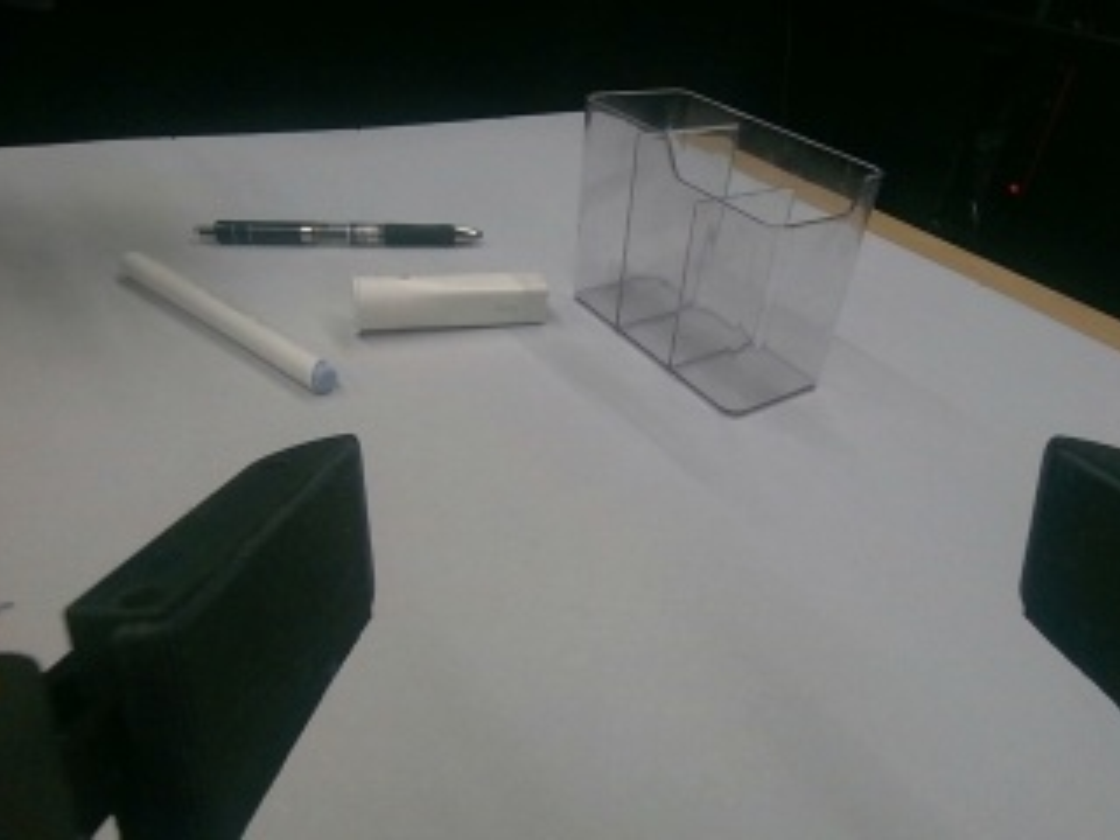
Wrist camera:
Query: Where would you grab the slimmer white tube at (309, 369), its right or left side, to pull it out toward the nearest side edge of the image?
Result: left
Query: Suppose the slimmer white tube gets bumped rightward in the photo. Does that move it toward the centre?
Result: yes
